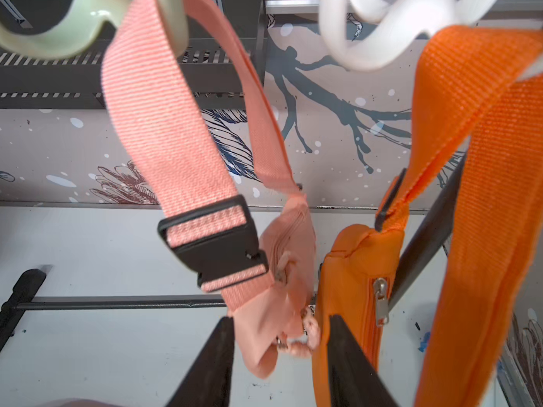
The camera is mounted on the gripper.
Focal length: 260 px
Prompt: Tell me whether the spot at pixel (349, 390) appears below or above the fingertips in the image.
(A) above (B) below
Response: B

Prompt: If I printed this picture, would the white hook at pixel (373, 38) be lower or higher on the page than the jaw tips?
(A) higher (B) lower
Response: A

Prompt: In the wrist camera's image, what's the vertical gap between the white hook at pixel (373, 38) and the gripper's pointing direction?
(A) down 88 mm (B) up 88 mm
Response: B

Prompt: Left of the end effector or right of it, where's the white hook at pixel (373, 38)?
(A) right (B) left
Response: A

